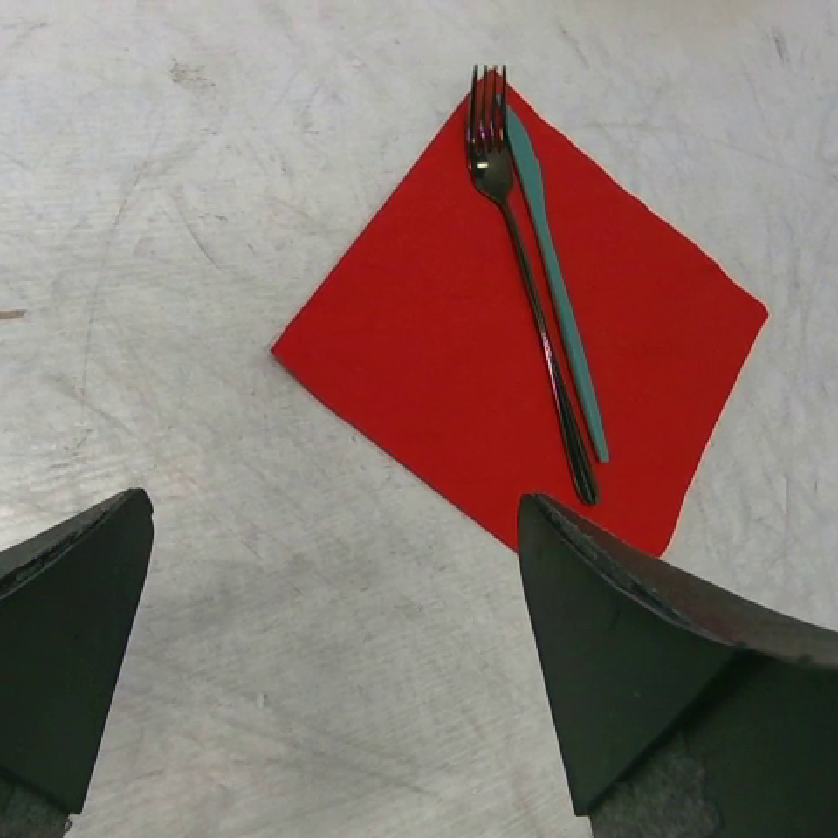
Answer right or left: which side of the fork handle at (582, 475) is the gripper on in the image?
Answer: Left
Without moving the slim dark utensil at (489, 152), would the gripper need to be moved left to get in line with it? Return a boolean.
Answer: False
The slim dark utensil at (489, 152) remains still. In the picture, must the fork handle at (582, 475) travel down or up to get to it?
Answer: Up
